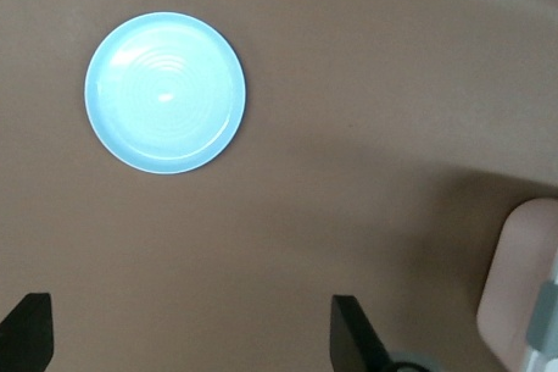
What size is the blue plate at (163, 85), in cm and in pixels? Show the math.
Real span: about 18.6 cm
Edges: (165, 12), (165, 173)
Span in pixels = 173 - 12 = 161 px
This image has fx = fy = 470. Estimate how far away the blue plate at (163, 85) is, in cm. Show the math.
Depth = focal length * real span / span in pixels = 470 * 18.6 / 161 = 54.3 cm
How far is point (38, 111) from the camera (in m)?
0.567
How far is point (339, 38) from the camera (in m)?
0.552
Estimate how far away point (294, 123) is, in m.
0.563
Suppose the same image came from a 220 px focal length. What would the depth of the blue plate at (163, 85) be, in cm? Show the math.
Depth = focal length * real span / span in pixels = 220 * 18.6 / 161 = 25.4 cm
